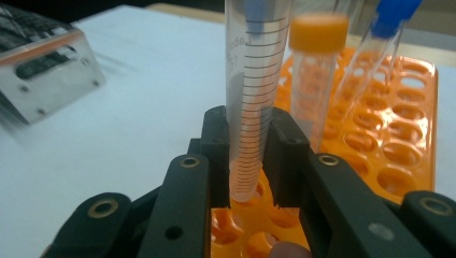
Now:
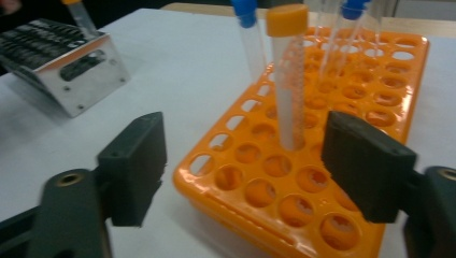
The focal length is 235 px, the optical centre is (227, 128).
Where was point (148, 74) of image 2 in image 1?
[127, 79]
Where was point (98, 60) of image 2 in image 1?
[68, 59]
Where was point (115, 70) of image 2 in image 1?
[88, 71]
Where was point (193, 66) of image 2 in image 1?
[178, 73]
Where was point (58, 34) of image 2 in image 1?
[22, 26]
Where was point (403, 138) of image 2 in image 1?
[430, 181]
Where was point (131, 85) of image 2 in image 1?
[106, 90]
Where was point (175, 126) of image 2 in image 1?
[155, 142]
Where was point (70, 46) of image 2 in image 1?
[34, 40]
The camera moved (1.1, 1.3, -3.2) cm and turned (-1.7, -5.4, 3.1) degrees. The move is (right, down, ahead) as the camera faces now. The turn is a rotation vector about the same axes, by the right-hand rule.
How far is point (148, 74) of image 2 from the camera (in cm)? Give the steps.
Match in image 1: (127, 79)
Lens distortion: small
Without the rotation = (127, 79) rotated by (1.7, 5.4, -3.1) degrees = (149, 78)
Disparity in y = 78 − 74 = 4 px, too small to triangulate
Depth by eye ≈ 36.5 cm
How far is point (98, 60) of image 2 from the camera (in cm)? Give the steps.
Match in image 1: (68, 59)
Lens distortion: small
Without the rotation = (68, 59) rotated by (1.7, 5.4, -3.1) degrees = (94, 63)
Disparity in x = 94 − 98 = -4 px, too small to triangulate
Depth by eye ≈ 31.9 cm
